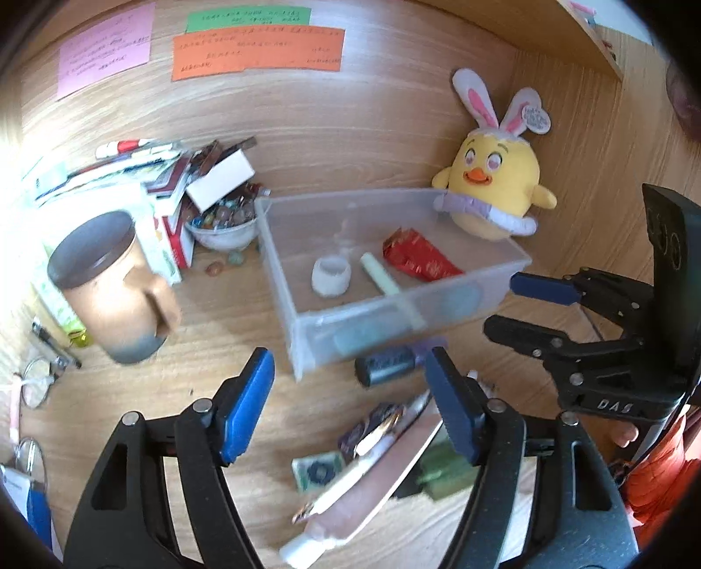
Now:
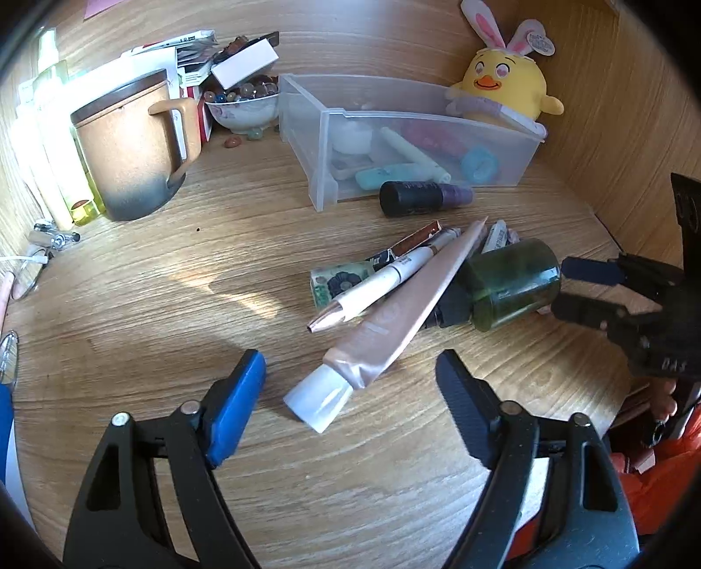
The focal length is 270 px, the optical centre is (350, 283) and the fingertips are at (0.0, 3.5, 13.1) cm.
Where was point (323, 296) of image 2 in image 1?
[303, 481]
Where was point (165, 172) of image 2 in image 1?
[152, 330]
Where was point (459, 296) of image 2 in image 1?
[410, 483]
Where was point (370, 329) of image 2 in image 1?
[339, 511]
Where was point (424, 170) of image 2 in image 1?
[402, 320]
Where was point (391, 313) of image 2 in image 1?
[356, 499]
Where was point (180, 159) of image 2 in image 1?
[164, 316]
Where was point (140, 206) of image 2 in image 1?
[134, 357]
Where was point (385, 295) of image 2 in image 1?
[350, 488]
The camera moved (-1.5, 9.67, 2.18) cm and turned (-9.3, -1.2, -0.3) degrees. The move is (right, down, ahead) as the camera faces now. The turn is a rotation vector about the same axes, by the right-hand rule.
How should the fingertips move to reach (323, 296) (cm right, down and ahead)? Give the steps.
Same point in image 1: (303, 481)
Lens distortion: too large to triangulate
Estimated depth ≈ 13.4 cm
Right of the camera = (x − centre x) × depth / focal length = (323 − 350) × 13.4 / 270 = -1.3 cm
Down from the camera = (y − centre y) × depth / focal length = (296 − 283) × 13.4 / 270 = 0.6 cm
From the fingertips = (right, down, depth) − fingertips = (-1.3, 0.6, 13.4) − (0.0, 3.5, 13.1) = (-1.3, -2.9, 0.3) cm
Is that point where the fingertips would close? no
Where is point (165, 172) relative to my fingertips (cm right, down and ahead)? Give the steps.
Same point in image 1: (152, 330)
Lens distortion: too large to triangulate
Estimated depth ≈ 16.4 cm
Right of the camera ≈ -14.7 cm
Down from the camera ≈ -8.8 cm
From the fingertips = (right, down, depth) − fingertips = (-14.7, -8.8, 16.4) − (0.0, 3.5, 13.1) = (-14.7, -12.3, 3.3) cm
Is that point where the fingertips would close? no
